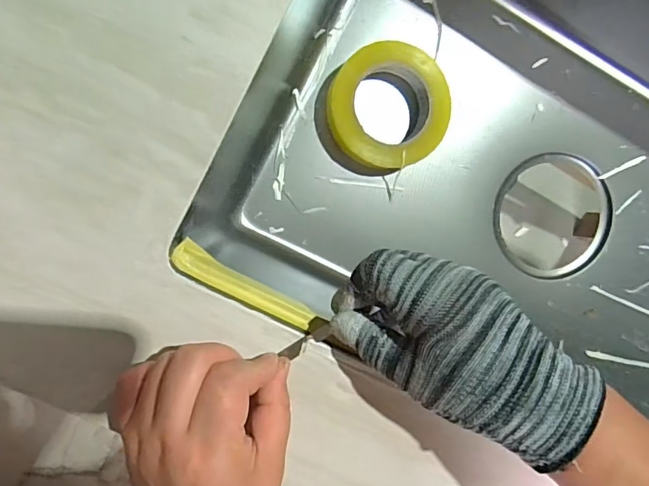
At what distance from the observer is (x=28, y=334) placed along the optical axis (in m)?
0.286

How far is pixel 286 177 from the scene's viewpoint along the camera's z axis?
0.485m

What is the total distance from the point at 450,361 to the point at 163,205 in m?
0.180

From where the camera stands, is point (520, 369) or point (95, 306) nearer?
point (520, 369)

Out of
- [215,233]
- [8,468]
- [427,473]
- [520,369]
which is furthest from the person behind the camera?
[8,468]

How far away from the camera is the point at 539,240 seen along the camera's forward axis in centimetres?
115.7

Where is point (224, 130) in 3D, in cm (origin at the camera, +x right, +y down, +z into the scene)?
(-5.9, -6.6, 27.7)

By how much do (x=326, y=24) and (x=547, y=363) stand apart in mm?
372

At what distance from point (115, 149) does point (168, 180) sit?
0.107 feet

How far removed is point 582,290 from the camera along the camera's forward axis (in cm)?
53.6

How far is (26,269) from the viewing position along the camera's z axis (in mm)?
272

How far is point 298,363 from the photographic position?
0.961ft

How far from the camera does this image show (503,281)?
20.88 inches

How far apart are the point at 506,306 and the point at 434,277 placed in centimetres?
4.3

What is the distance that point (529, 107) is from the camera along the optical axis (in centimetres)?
50.5

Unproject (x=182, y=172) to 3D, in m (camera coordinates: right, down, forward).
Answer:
(-0.082, -0.041, 0.276)

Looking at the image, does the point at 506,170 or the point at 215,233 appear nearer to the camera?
the point at 215,233

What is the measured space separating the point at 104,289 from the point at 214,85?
0.439 ft

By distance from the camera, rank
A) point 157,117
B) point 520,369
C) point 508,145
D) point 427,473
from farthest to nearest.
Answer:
point 508,145 > point 427,473 > point 157,117 > point 520,369

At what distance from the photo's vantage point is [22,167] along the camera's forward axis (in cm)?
26.5

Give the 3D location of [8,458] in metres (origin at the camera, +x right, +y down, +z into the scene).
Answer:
(-0.756, 0.516, 1.136)

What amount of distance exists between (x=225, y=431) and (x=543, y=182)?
1089 mm

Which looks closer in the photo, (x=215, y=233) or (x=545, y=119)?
(x=215, y=233)
